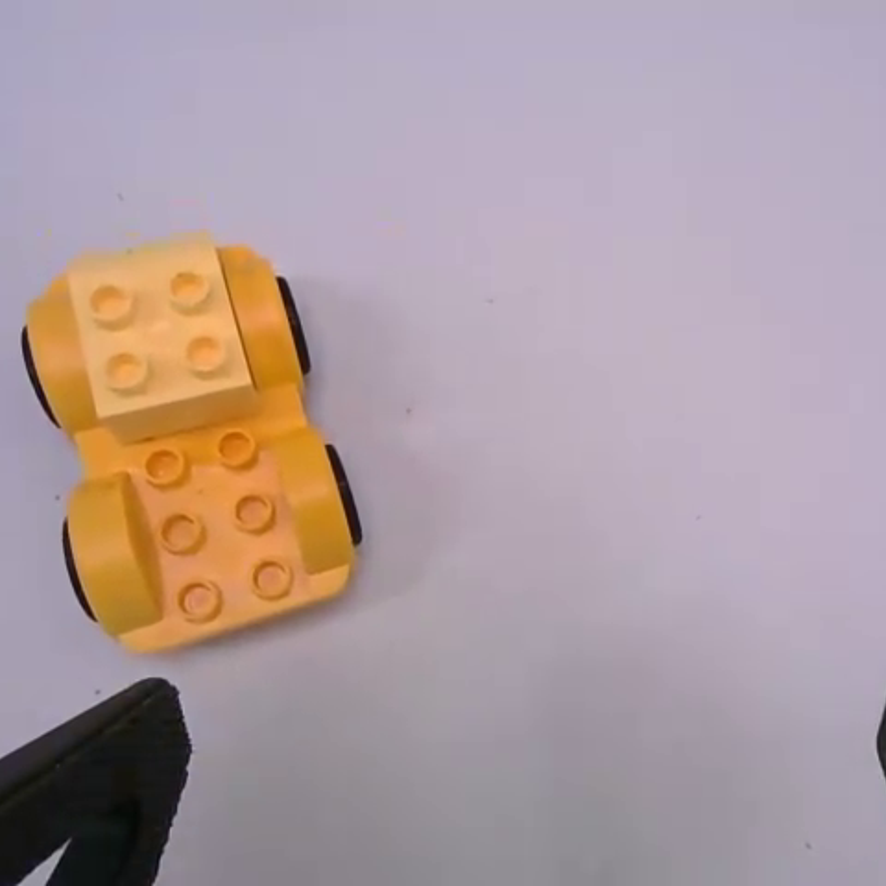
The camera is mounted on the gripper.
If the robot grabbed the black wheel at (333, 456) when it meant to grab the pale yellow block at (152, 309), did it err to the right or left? right
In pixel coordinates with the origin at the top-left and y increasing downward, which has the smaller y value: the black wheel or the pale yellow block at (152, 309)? the pale yellow block
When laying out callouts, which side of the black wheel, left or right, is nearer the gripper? right
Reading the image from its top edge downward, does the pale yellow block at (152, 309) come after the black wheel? no
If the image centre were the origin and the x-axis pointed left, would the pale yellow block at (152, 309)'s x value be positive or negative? positive
